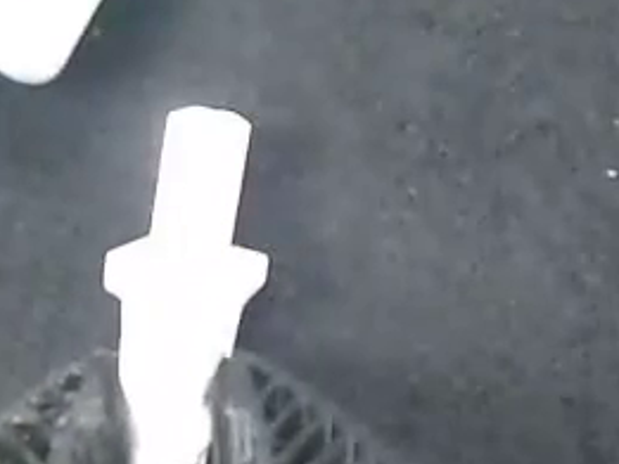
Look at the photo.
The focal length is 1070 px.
Q: Camera-to-surface at (x=461, y=17) range?
A: 12.7 cm, roughly.
Q: Is the surface at (x=193, y=242) less than 7 cm from the camera? Write 1 for yes and 0 for no.
A: 0
Q: Need depth of the white two-prong plug at (x=190, y=240) from the camera.
A: Depth: 11.3 cm.
Q: Any idea how far the surface at (x=461, y=17) is from the white two-prong plug at (x=190, y=240)?
A: Roughly 4.2 cm in a straight line.
Q: dist the surface at (x=354, y=408) to the surface at (x=193, y=242)?
A: Around 3.2 cm.
